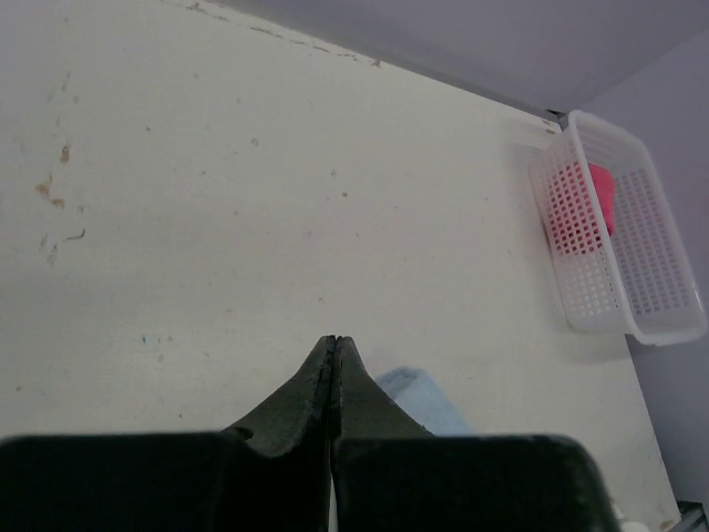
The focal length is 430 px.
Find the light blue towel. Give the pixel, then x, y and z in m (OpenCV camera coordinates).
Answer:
(418,399), at (0.055, 0.126, 0.420)

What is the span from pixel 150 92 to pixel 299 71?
0.17m

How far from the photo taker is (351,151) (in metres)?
0.50

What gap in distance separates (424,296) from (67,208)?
0.35m

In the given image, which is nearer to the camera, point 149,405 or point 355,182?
point 149,405

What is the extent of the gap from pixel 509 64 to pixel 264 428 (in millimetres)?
750

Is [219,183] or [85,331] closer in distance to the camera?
[85,331]

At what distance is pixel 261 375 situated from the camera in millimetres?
365

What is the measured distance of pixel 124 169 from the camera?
0.35 meters

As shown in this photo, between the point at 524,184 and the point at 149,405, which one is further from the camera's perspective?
the point at 524,184

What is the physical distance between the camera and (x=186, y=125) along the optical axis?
1.287ft

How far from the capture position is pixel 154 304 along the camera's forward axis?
0.33 meters

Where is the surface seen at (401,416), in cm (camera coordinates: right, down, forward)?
(0.8, 2.8, 8.2)

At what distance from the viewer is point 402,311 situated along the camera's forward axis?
1.547ft

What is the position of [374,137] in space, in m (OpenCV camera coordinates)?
(0.016, -0.161, 0.527)

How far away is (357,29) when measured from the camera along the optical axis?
0.56 metres

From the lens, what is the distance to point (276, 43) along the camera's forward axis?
484 millimetres

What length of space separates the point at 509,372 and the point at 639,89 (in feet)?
1.97
